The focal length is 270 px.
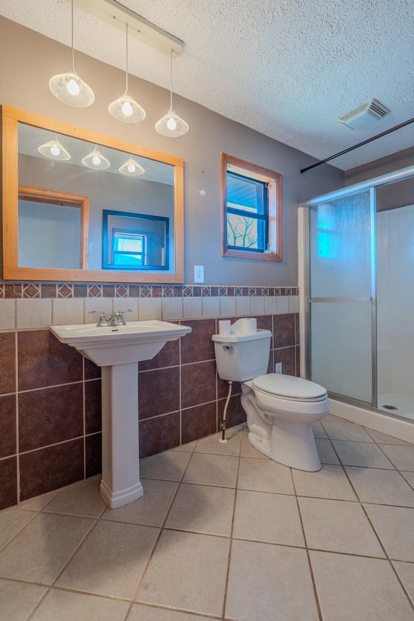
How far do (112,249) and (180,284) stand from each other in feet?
1.48

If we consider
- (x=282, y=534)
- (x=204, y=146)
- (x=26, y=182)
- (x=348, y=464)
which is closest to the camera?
(x=282, y=534)

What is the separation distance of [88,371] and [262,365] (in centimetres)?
109

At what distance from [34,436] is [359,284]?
7.53 ft

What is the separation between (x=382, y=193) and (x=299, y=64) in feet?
4.96

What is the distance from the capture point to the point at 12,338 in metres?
1.21

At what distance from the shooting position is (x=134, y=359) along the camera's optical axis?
46.2 inches

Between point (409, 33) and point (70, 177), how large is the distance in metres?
1.84

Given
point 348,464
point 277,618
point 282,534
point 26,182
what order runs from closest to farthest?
point 277,618
point 282,534
point 26,182
point 348,464

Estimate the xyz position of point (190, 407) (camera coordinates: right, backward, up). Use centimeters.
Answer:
(-11, -175, -63)

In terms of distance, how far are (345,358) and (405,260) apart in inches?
43.0

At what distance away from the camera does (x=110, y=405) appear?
121 centimetres

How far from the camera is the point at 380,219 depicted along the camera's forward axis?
2547 millimetres

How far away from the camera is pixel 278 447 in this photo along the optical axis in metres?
1.53

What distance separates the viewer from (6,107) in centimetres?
120

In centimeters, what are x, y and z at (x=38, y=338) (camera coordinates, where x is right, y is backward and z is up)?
(-80, -127, -13)

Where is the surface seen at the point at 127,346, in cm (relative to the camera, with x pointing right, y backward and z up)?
(-33, -111, -15)

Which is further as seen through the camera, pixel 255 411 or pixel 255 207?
pixel 255 207

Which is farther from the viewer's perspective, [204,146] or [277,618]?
[204,146]

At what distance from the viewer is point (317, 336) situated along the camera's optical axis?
235cm

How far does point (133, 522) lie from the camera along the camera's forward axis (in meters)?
1.14

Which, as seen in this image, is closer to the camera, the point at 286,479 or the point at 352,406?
the point at 286,479

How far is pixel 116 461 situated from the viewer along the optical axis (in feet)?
3.99
